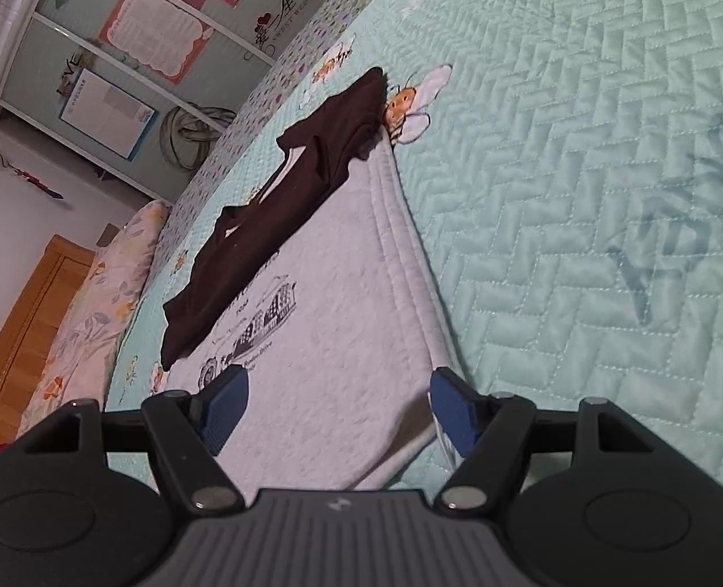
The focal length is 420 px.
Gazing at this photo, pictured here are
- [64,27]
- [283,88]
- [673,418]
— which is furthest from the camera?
[64,27]

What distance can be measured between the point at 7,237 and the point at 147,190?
1.069 m

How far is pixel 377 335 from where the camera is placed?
243mm

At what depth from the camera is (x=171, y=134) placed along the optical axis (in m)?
2.357

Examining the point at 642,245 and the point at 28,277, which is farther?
the point at 28,277

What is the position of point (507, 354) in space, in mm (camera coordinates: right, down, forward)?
(63, 27, 176)

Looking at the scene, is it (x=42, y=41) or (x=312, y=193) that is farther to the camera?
(x=42, y=41)

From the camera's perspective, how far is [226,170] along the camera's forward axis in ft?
3.552

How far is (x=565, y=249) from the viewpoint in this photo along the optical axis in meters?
0.172

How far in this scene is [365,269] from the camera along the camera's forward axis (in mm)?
282

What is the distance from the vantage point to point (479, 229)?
0.740ft

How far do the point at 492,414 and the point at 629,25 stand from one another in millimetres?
245

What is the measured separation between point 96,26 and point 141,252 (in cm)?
156.7

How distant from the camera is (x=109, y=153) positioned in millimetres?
2336

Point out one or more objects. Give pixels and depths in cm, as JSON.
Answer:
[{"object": "floral pillow", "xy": [113, 278], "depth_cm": 144.5}, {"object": "wooden headboard", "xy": [16, 353], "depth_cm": 135.1}]

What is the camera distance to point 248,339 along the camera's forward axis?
391mm

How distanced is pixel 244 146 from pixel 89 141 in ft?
6.547

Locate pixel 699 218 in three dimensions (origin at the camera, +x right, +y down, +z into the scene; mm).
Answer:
(128, -26, 120)
